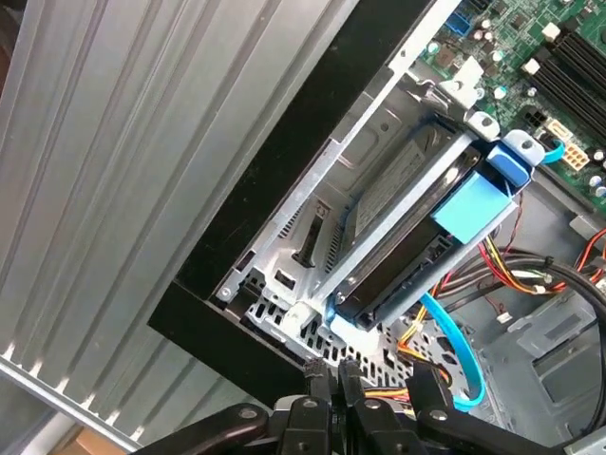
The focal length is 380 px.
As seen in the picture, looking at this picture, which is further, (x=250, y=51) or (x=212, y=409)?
(x=212, y=409)

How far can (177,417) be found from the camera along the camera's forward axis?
18.81 inches

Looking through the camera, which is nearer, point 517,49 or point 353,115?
point 353,115

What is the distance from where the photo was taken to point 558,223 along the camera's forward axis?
1.006 feet

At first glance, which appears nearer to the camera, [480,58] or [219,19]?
[480,58]

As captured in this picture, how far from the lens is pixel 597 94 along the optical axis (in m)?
0.254

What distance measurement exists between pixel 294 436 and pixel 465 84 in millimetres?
133

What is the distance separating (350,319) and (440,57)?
0.195 m

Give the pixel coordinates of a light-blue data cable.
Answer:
(463,352)

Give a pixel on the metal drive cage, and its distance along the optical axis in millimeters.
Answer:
[312, 218], 285 millimeters

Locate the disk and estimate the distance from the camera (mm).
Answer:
(404, 253), 177 mm

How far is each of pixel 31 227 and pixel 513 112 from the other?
476 millimetres

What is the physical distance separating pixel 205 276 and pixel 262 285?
0.096 feet

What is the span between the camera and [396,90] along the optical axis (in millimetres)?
291

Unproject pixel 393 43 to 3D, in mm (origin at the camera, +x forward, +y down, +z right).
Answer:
(128, -63, 31)

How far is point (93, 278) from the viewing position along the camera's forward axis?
0.418 metres

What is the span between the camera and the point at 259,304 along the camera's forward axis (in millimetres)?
196

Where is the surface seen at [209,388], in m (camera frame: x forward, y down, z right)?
(0.449, 0.194, -0.113)

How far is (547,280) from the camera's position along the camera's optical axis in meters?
0.298

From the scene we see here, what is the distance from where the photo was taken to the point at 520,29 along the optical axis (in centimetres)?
25.0
